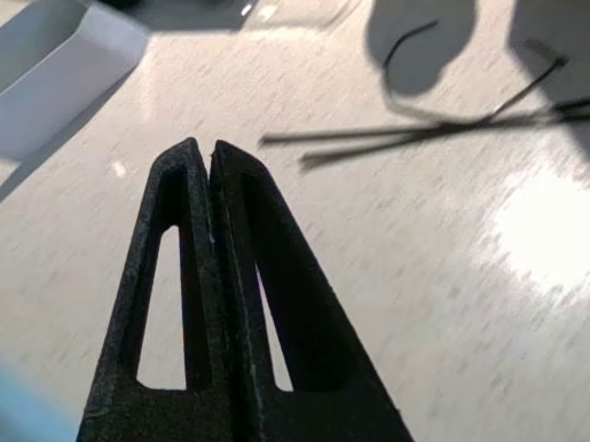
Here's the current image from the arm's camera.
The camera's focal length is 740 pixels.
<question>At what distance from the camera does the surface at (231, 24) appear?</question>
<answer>Roughly 56.0 centimeters.</answer>
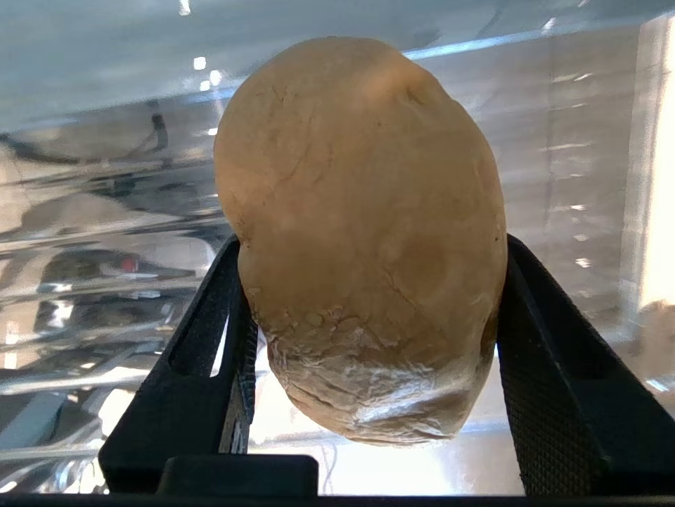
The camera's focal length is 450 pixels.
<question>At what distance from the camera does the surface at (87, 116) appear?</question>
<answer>Roughly 22.0 centimeters.</answer>
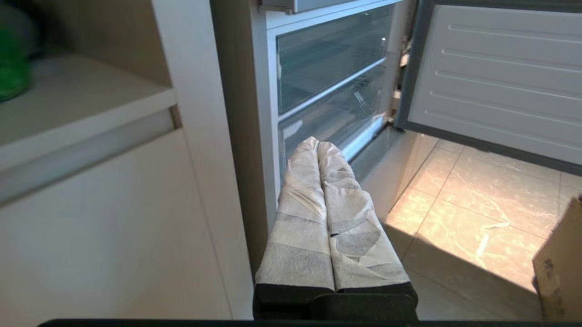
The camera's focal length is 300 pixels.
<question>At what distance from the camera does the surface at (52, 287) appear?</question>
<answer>Roughly 28.4 centimeters.</answer>
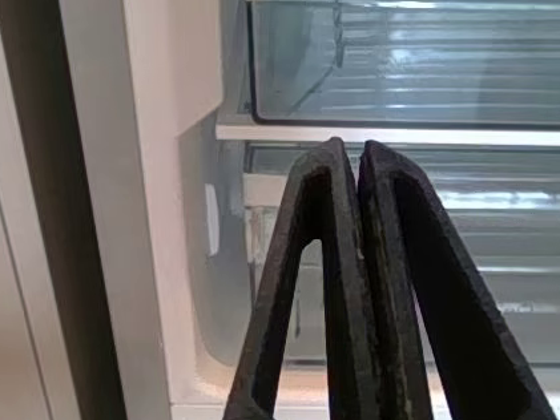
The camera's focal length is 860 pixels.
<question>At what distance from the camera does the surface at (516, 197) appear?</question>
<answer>Roughly 43.0 centimeters.</answer>
